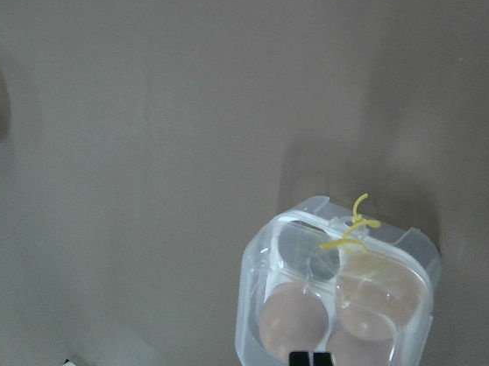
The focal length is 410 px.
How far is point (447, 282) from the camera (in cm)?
23.3
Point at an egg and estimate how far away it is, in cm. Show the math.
Position in the image: (294, 318)
Edges: (264, 304), (320, 341)
Size in the image = sqrt((320 - 264)^2 + (341 - 304)^2) = 67 px
Physical size: about 4.0 cm
Distance from the camera = focal length * physical size / size in the image = 410 * 4.0 / 67 = 24.5 cm
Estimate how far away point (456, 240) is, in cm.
22.4
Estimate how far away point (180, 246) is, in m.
0.357
